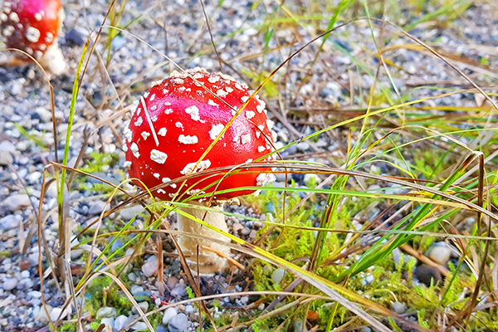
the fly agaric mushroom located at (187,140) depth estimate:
27.4 centimetres.
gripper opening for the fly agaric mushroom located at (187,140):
6.6 centimetres.
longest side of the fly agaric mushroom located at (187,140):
9.3 centimetres.
